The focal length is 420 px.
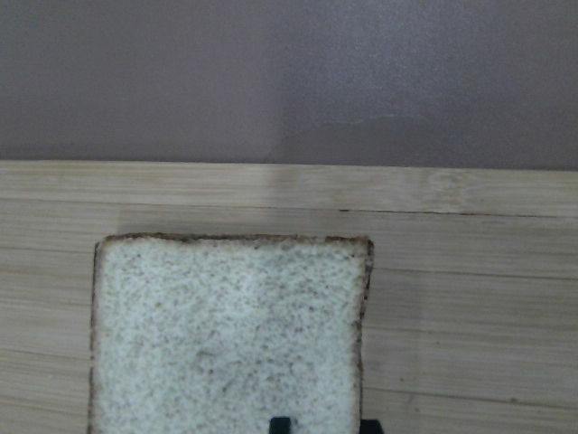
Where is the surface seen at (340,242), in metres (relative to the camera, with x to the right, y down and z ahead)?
(0.019, 0.010, 0.154)

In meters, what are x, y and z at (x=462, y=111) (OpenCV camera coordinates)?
(0.076, -0.046, 0.184)

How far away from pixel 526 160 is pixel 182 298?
152mm

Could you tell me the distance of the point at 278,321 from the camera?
153 mm

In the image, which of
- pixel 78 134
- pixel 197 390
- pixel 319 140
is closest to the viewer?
pixel 197 390

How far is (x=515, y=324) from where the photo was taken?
0.152 m

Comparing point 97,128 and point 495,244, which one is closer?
point 495,244

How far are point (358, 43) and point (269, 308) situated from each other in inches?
5.08

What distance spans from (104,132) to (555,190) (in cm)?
20.4

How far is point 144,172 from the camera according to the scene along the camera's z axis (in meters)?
0.186

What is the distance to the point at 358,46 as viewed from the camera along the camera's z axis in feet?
0.644

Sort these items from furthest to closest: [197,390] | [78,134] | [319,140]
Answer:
[78,134] > [319,140] > [197,390]

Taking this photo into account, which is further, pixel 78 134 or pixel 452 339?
pixel 78 134

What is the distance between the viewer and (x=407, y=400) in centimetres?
15.4

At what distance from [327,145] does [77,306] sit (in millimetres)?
132

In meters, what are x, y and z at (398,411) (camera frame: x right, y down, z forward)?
(0.040, 0.072, 0.154)

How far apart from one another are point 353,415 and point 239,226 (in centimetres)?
8.3

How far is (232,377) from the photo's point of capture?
0.502 ft

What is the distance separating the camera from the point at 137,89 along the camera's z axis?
21.2cm

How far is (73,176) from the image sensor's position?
0.630ft

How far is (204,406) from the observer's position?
0.502 ft

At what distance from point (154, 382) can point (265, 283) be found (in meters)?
0.056

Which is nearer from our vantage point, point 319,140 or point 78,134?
point 319,140
